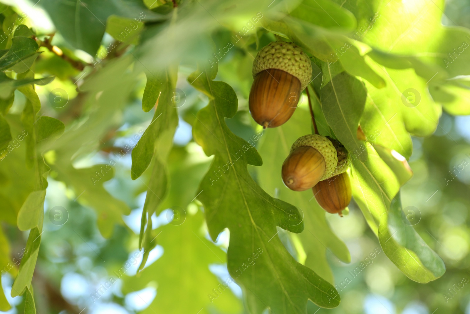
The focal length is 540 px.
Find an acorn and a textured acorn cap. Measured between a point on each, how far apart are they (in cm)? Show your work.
Acorn: pixel (278, 83), depth ≈ 18.6 cm
Textured acorn cap: pixel (284, 61), depth ≈ 17.9 cm
Difference in the image plane ≈ 0.7 cm
Depth difference = 18.6 − 17.9 = 0.7 cm
Total distance = √(difference in the image plane² + depth difference²) = √(0.7² + 0.7²) = 1.0 cm
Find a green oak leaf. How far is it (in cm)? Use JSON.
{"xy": [155, 150], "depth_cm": 18.7}
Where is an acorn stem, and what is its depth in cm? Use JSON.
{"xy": [311, 110], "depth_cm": 19.8}
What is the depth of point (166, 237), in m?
0.29
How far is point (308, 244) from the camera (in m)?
0.23
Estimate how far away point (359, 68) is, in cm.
16.3
